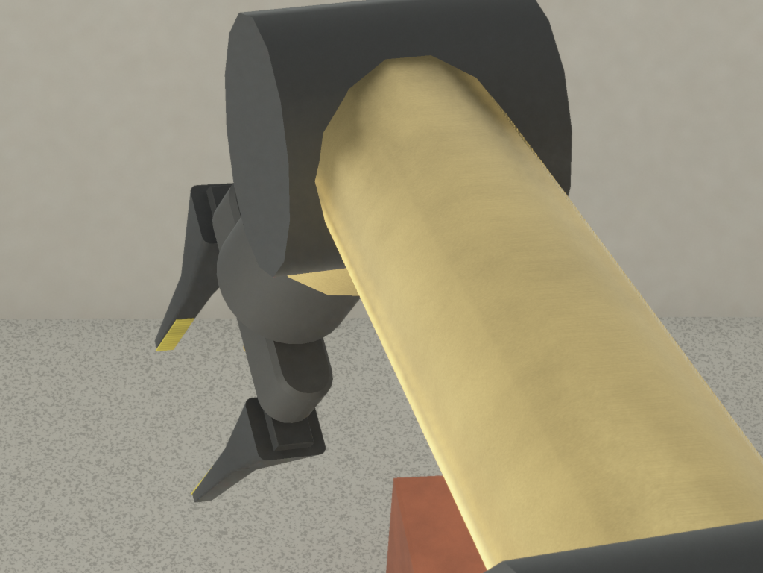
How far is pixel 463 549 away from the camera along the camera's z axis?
106.64 inches

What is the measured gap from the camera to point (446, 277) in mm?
805

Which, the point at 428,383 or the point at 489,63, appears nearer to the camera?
the point at 428,383

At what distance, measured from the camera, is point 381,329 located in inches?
33.98

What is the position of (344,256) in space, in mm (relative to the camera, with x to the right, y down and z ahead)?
(-13, -11, 938)

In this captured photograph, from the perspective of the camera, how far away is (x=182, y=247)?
334.4 centimetres

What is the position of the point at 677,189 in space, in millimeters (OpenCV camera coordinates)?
(385, -126, 3352)

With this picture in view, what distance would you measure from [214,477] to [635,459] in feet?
1.93

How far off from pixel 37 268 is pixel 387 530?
605mm

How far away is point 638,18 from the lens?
3.19 m

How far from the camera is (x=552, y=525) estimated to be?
659 millimetres

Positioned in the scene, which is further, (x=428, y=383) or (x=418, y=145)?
(x=418, y=145)

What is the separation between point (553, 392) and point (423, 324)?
0.325ft

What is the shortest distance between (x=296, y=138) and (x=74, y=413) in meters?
2.30

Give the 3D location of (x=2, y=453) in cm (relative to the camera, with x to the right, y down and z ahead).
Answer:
(-46.5, 20.5, 317.0)

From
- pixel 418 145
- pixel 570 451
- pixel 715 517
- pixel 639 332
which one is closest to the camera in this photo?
pixel 715 517

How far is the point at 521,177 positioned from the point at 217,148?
7.898 ft

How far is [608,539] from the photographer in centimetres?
63.3

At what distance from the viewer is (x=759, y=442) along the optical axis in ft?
10.73

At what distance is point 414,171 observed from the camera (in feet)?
2.91

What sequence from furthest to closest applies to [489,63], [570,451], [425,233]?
[489,63] → [425,233] → [570,451]

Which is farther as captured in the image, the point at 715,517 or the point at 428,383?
the point at 428,383

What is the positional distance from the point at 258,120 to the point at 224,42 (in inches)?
85.30
